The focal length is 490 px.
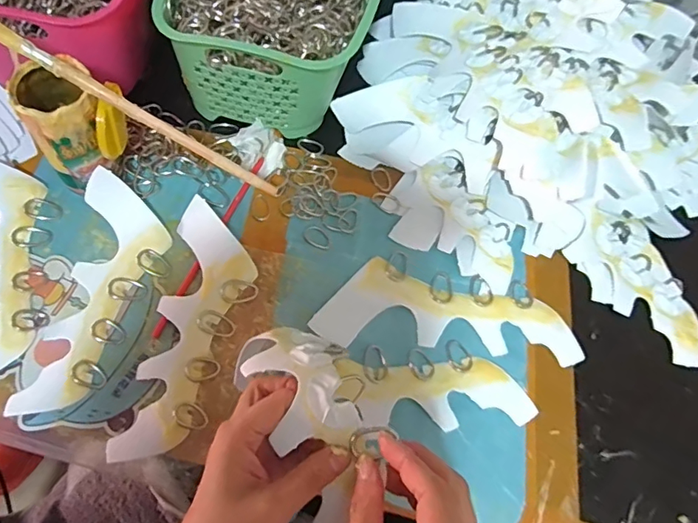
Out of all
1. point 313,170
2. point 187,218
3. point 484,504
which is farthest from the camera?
point 313,170

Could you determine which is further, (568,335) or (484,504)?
(568,335)

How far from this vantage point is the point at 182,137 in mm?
393

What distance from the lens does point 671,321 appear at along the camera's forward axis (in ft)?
1.663

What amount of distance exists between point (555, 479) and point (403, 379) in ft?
0.460

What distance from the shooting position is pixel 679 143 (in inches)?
21.66

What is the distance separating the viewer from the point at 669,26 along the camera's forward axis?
0.533m

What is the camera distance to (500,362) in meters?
0.462

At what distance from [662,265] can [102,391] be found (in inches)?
21.07

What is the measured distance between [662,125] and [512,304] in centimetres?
22.9

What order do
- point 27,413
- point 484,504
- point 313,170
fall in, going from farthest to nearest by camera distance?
point 313,170 → point 484,504 → point 27,413

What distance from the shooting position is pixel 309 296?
45.5 cm

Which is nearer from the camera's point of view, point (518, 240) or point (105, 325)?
point (105, 325)

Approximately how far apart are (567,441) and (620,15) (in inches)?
15.96

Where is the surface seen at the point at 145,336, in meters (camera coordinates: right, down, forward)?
(-0.180, 0.066, 0.416)

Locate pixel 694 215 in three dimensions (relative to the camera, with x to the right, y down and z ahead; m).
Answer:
(0.348, -0.049, 0.566)

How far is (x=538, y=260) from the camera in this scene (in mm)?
513

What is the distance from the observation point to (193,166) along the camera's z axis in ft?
1.595

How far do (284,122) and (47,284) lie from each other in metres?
0.278

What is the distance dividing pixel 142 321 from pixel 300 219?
0.179 meters

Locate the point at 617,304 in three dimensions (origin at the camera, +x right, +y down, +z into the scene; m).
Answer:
(0.244, 0.039, 0.504)

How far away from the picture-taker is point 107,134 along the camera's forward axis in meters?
0.398
